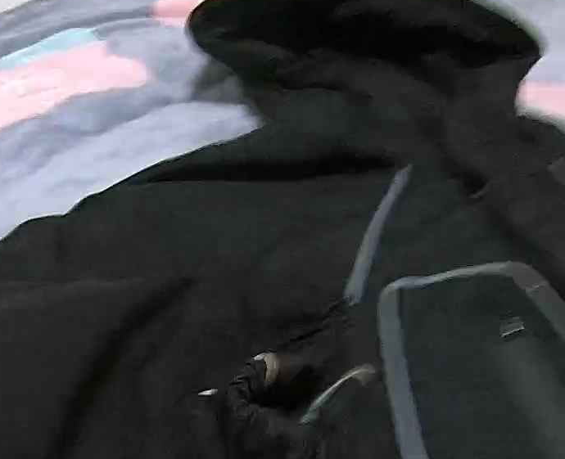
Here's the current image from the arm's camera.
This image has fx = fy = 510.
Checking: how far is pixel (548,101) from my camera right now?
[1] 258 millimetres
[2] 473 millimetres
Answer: 2
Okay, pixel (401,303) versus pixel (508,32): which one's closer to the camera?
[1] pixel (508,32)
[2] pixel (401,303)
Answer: 2
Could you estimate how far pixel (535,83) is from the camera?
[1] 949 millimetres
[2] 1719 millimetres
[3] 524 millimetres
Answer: 3
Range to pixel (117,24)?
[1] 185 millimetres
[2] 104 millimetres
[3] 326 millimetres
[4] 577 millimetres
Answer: 4
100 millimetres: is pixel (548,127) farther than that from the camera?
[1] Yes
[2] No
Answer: 1
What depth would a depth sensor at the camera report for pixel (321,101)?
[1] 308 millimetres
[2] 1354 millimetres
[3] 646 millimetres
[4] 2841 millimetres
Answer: 1
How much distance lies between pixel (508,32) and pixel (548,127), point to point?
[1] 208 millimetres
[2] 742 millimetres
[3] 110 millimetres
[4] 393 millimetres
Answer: 3
